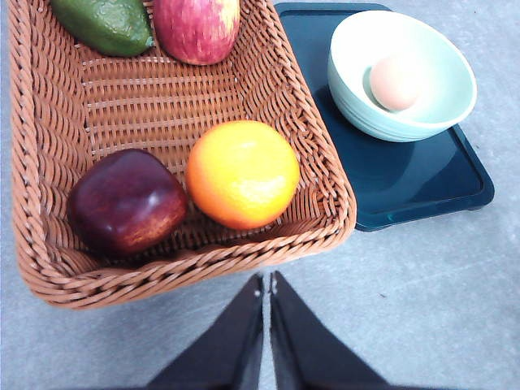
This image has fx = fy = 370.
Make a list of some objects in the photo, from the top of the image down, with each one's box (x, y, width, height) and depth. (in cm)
brown wicker basket: [8, 0, 348, 309]; 27.9 cm
green avocado: [50, 0, 103, 57]; 28.6 cm
red apple: [154, 0, 86, 65]; 29.0 cm
dark blue tray: [275, 3, 219, 228]; 34.1 cm
light green bowl: [328, 11, 149, 130]; 36.0 cm
brown egg: [370, 54, 52, 56]; 36.0 cm
orange fruit: [186, 120, 114, 109]; 22.8 cm
red apple: [67, 149, 121, 108]; 20.6 cm

